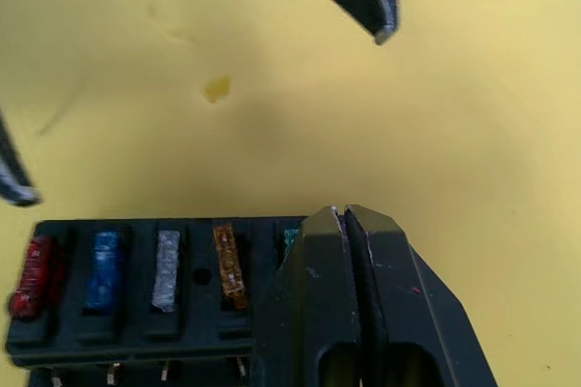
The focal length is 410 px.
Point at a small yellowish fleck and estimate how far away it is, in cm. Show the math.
Pixel: (217, 89)
Edge pixels: (204, 96), (230, 83)
Apparent span = sqrt((230 - 204)^2 + (96 - 83)^2) = 29 px
Actual span ≈ 1.2 cm
Distance = focal length * actual span / apparent span = 410 * 1.2 / 29 = 17.0 cm
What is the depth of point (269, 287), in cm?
6.8
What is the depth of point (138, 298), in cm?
10.2
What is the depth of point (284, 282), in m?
0.069
